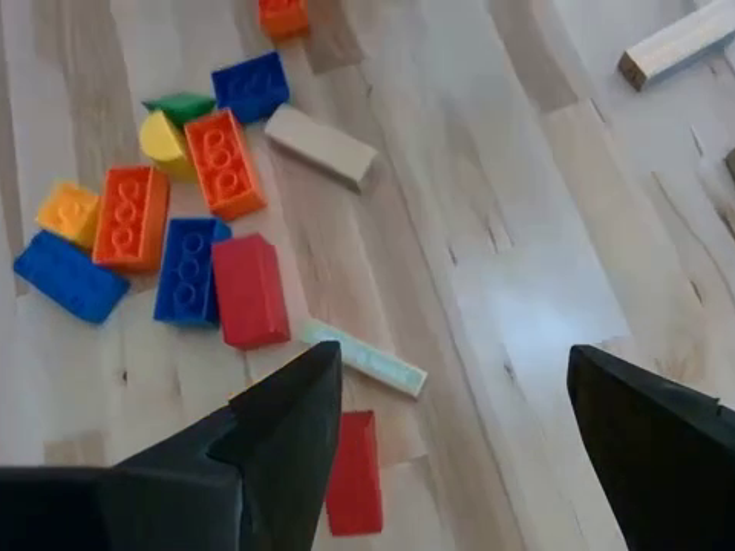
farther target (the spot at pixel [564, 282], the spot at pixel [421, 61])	spot at pixel [421, 61]
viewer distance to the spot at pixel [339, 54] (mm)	354
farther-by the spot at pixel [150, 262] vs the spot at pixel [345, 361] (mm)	51
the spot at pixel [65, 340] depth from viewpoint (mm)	331
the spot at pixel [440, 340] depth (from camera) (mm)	288
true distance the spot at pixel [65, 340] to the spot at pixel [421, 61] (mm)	296
